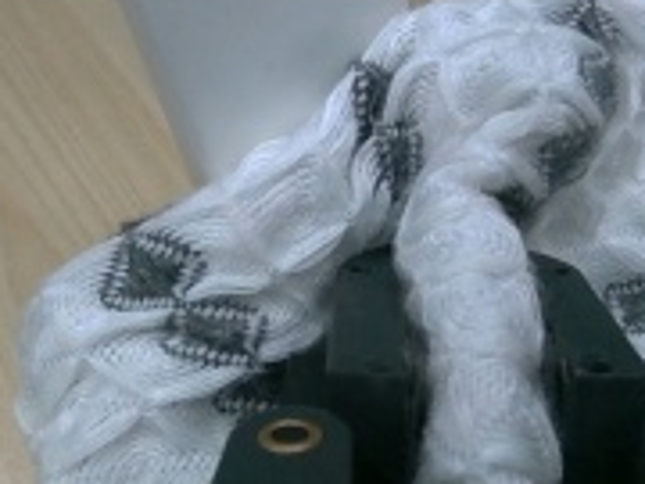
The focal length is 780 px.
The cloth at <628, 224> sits 13.2 cm from the camera.
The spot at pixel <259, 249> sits 11.4 cm from the camera.
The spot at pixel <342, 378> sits 7.7 cm from the camera.
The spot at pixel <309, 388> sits 8.8 cm from the camera.
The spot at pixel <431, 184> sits 10.8 cm from the camera.
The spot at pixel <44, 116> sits 19.1 cm from the camera.
